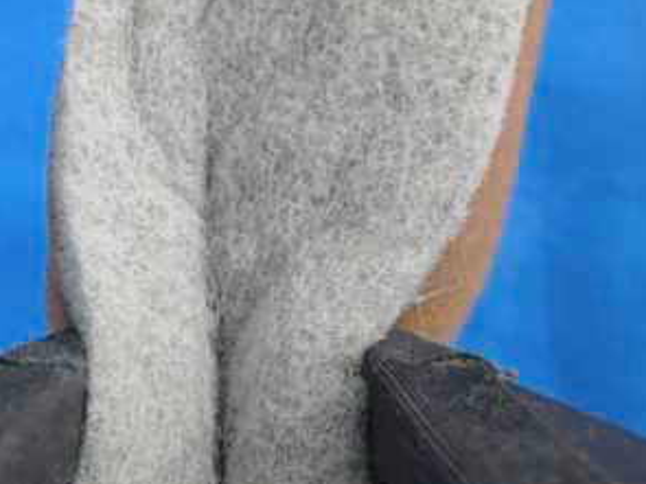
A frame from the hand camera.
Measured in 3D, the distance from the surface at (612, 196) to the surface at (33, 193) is 5 inches.
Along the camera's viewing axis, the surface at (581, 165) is 12 inches out.
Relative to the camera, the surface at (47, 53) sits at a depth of 12 inches.
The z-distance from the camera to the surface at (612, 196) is 12 inches.
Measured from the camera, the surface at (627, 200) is 12 inches away.
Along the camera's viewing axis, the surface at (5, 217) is 12 inches out.
